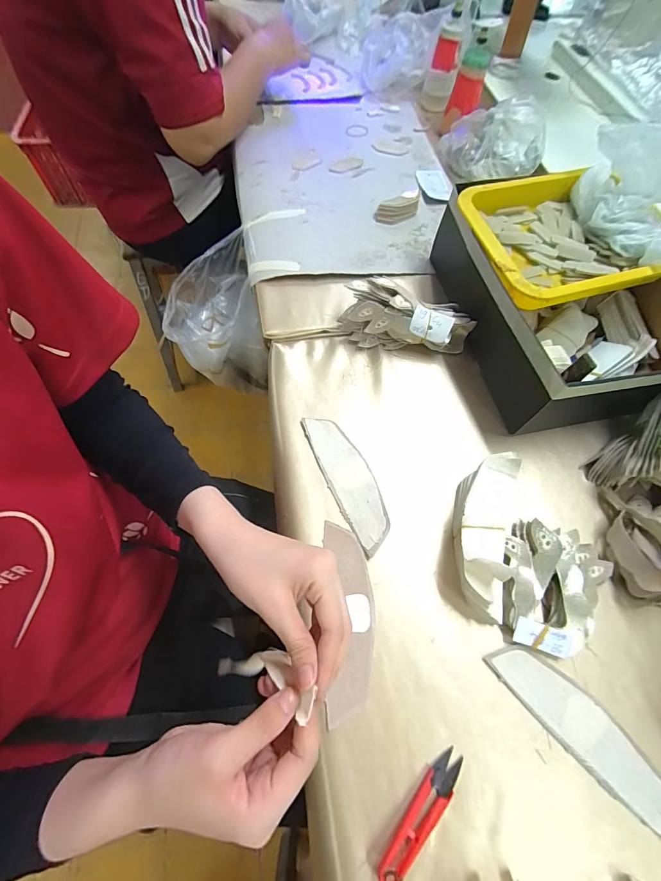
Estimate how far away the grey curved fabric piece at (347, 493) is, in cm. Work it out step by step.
Opposite edges: (305, 417), (374, 555)
Actual size ~ 18.1 cm
Size in pixels = sqrt((374 - 305)**2 + (555 - 417)**2) = 154 px
Focal length ~ 370 px
Depth = focal length * actual size / size in pixels = 370 * 18.1 / 154 = 43.5 cm
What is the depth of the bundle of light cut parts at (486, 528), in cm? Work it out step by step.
Opposite edges: (500, 453), (480, 621)
Actual size ~ 17.4 cm
Size in pixels = sqrt((500 - 480)**2 + (621 - 453)**2) = 169 px
Depth = focal length * actual size / size in pixels = 370 * 17.4 / 169 = 38.1 cm
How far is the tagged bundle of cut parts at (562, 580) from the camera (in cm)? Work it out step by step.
Opposite edges: (574, 530), (533, 649)
Actual size ~ 12.8 cm
Size in pixels = sqrt((574 - 533)**2 + (649 - 530)**2) = 126 px
Depth = focal length * actual size / size in pixels = 370 * 12.8 / 126 = 37.6 cm
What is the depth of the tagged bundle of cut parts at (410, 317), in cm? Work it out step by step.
Opposite edges: (346, 286), (472, 330)
Actual size ~ 18.2 cm
Size in pixels = sqrt((472 - 346)**2 + (330 - 286)**2) = 133 px
Depth = focal length * actual size / size in pixels = 370 * 18.2 / 133 = 50.6 cm
